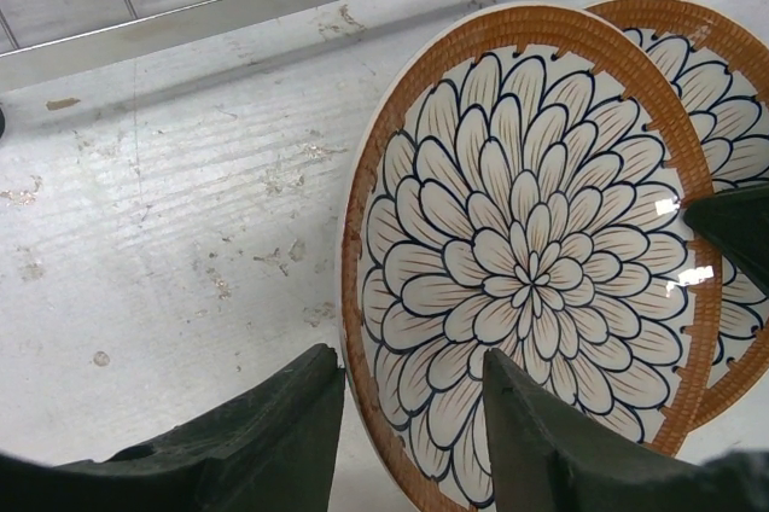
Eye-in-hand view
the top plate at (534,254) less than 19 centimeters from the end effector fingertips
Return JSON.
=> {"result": true}
